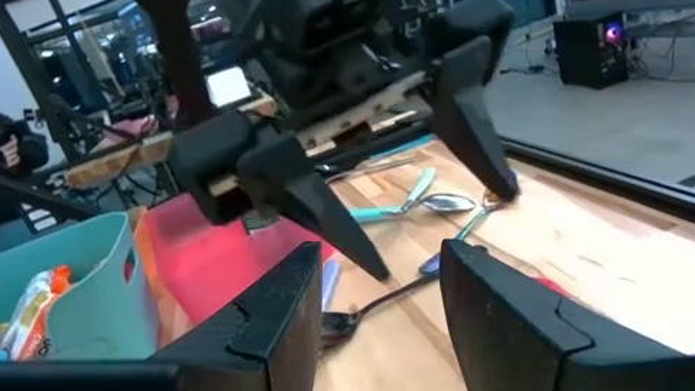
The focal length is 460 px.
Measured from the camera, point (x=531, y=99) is 3.54 metres away.
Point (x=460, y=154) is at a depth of 0.25 metres.
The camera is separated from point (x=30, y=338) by 0.38 metres.
